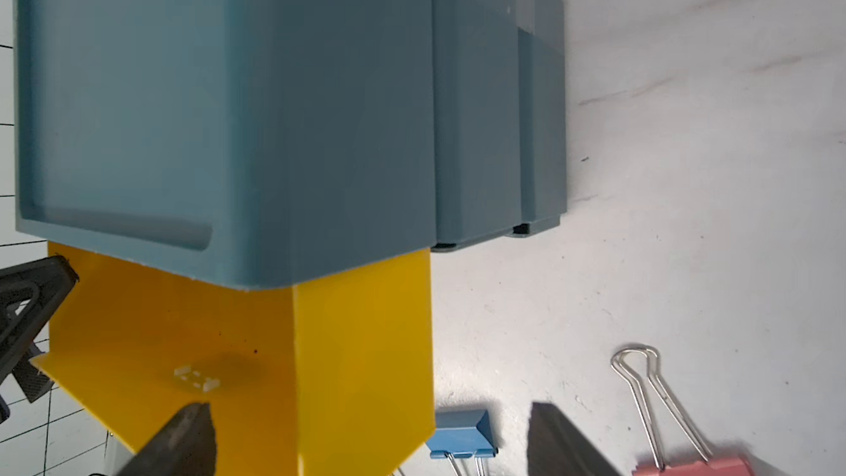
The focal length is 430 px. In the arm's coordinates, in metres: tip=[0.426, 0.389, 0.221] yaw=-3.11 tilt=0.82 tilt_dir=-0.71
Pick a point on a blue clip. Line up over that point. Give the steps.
Blue clip: pixel (463, 438)
Spot straight below the gripper: (582, 291)
Error right in the picture: about -0.074 m
Error up in the picture: about -0.099 m
Picture right, in the arm's axes = (cos(yaw), sin(yaw)) = (cos(-3.11), sin(-3.11)) = (-1.000, -0.032)
Picture up, in the arm's axes = (-sin(yaw), cos(yaw)) = (0.032, -1.000)
Move = error right * picture right + error up * picture up = -0.074 * (-1.000, -0.032) + (-0.099) * (0.032, -1.000) = (0.071, 0.101) m
New position = tip + move = (0.426, 0.389) + (0.071, 0.101) = (0.497, 0.490) m
Length of the move = sqrt(0.071^2 + 0.101^2) = 0.123 m
Lined up before the move (within 0.02 m)? 0.123 >= 0.02, so no
